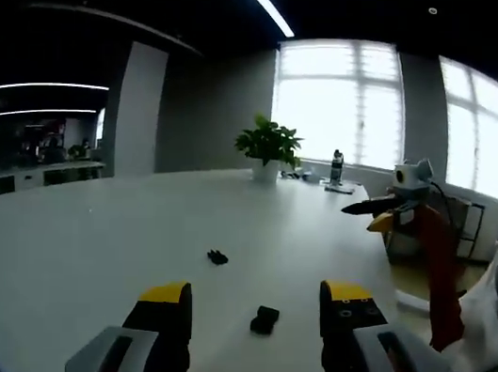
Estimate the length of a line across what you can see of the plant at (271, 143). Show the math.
Physical size ≈ 32.0 cm
Edges: (242, 131), (295, 154)
Apparent size = √((295 - 242)² + (154 - 131)²) = 58 px
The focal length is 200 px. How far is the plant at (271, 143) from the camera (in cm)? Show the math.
Depth = focal length × physical size / apparent size = 200 × 32.0 / 58 = 110.3 cm
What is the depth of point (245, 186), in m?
0.88
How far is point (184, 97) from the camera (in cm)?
308.7
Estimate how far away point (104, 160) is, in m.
2.26
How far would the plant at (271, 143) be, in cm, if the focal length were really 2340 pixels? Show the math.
Depth = focal length × physical size / apparent size = 2340 × 32.0 / 58 = 1291.0 cm
